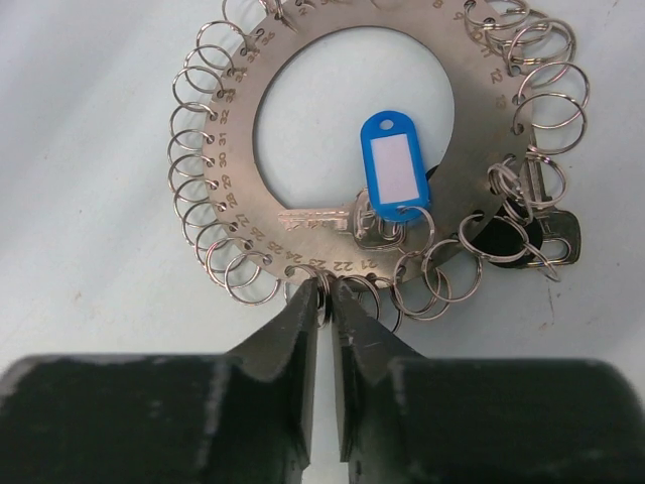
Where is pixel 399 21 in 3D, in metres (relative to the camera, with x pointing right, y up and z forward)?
(0.031, 0.095, 0.166)

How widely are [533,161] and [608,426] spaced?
133 millimetres

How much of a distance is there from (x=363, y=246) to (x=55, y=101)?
0.664 feet

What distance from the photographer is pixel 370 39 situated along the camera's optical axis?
0.557 feet

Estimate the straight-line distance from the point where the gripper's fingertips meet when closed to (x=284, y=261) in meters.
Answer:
0.024

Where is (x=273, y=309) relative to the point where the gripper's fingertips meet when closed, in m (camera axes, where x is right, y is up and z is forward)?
(-0.021, -0.010, 0.018)

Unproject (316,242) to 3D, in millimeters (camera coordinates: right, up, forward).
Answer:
(-4, 1, 162)

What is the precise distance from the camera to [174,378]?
3.4cm

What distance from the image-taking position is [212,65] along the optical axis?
0.192 m

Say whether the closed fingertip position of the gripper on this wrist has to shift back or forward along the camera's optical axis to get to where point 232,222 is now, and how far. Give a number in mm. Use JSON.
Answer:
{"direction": "forward", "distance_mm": 25}

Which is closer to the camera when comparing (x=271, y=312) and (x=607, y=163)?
(x=607, y=163)

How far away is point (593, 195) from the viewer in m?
0.137

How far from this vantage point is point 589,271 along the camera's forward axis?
134 millimetres

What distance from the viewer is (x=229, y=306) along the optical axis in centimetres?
17.4

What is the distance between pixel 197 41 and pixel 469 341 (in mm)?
189

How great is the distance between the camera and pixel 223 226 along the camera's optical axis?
0.573 feet

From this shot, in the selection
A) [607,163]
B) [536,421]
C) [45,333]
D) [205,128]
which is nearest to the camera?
[536,421]

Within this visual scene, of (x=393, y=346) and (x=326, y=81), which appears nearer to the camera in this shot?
(x=393, y=346)

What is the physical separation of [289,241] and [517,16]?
0.128m

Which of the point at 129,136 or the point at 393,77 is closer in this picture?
the point at 393,77

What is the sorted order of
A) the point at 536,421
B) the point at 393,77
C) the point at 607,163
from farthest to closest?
the point at 393,77 > the point at 607,163 > the point at 536,421

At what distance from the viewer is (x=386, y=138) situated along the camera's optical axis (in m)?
0.155

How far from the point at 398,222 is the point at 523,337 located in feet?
0.198

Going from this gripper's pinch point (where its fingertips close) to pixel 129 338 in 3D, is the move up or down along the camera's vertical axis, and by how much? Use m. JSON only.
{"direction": "down", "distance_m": 0.028}

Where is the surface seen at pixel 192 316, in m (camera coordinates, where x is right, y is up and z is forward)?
(-0.061, -0.032, 0.179)

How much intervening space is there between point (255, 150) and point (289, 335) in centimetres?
11.1

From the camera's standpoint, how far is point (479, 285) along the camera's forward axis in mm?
144
